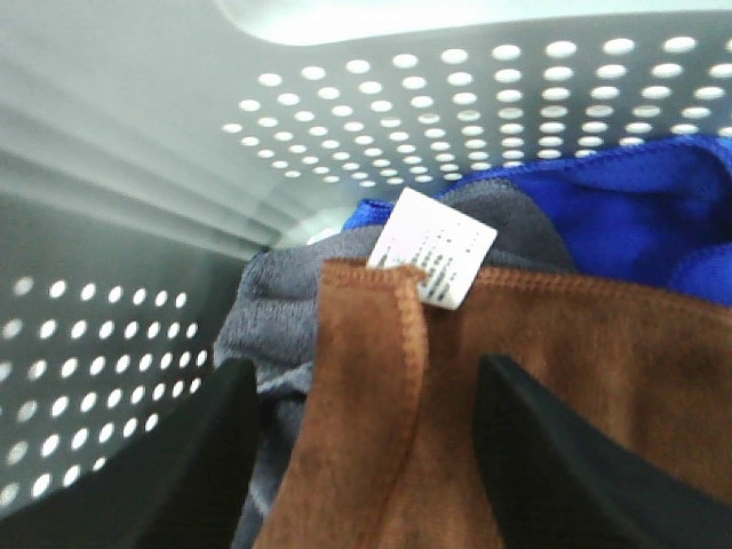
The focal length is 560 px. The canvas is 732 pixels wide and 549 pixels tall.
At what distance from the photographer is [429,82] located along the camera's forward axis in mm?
128

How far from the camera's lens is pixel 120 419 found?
170 millimetres

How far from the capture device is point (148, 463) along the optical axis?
78 mm

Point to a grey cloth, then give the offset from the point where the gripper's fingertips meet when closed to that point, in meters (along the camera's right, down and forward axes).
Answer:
(269,315), offset (-0.030, -0.011, 0.061)

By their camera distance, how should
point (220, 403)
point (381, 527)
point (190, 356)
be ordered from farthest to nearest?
point (190, 356) > point (381, 527) > point (220, 403)

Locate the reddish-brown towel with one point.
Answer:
(549, 379)

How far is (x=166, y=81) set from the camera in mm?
125

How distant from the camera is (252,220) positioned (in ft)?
0.70

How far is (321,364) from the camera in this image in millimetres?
142

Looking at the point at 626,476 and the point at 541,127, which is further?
the point at 541,127

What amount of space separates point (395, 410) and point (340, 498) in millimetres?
23

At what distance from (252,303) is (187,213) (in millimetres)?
36

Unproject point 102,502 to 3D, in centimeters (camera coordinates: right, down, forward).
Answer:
(-3.1, 3.0, 6.8)

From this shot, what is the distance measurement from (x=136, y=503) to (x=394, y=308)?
73mm

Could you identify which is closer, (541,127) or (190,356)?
(541,127)

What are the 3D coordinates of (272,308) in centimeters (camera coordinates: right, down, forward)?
(-3.0, 1.9, 18.4)

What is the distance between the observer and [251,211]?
208 millimetres

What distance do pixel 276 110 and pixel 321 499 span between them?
0.307ft

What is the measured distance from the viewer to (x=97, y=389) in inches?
6.36

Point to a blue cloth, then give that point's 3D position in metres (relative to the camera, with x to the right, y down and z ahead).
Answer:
(641, 211), at (0.077, -0.011, 0.159)

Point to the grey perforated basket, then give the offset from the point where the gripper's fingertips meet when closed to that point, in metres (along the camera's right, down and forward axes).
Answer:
[480, 93], offset (0.027, -0.068, 0.011)
